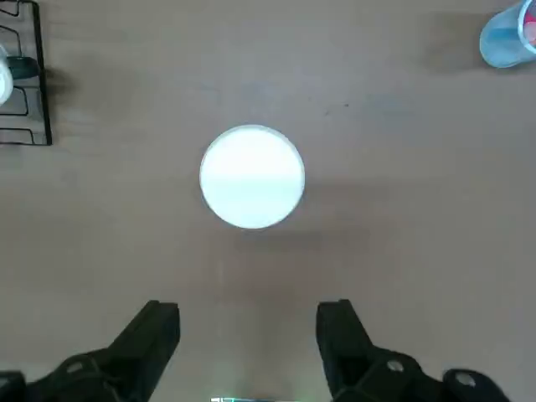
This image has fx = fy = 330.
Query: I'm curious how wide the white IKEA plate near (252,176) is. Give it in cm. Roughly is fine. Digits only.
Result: 18
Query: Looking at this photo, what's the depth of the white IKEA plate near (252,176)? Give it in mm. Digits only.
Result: 541
